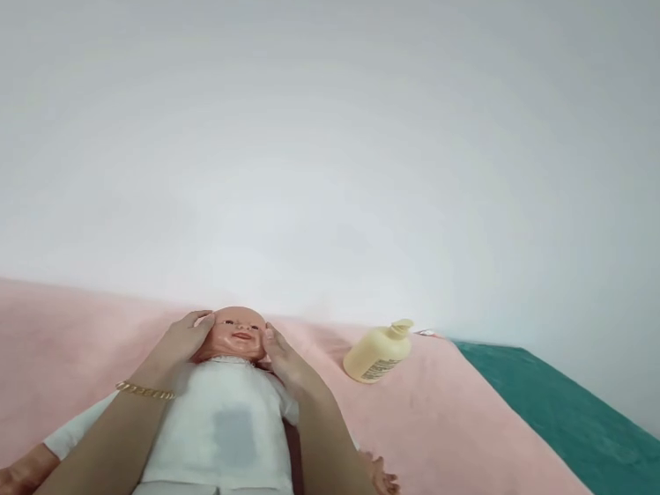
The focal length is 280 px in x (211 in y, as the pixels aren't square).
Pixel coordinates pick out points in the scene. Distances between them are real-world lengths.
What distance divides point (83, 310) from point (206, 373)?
296 mm

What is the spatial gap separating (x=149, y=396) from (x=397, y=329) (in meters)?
0.35

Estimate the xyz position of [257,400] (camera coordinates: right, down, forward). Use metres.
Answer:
(-0.086, 0.240, 0.300)

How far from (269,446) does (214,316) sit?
216mm

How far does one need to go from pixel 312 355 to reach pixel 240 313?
18.9cm

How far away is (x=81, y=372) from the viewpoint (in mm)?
301

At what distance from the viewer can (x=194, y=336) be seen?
1.019 ft

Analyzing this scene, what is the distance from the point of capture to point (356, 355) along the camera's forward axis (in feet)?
1.58

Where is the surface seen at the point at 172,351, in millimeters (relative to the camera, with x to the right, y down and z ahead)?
(-176, 154, 276)

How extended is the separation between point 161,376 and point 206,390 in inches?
2.32

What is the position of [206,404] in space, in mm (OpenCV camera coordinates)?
(-133, 225, 265)

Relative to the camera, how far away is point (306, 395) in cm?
30.3

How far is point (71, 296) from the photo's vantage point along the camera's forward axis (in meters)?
0.45

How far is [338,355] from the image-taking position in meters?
0.52

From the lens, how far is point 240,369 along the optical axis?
33.3 cm

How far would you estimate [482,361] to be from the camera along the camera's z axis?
715 mm

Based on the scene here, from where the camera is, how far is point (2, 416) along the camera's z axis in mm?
226
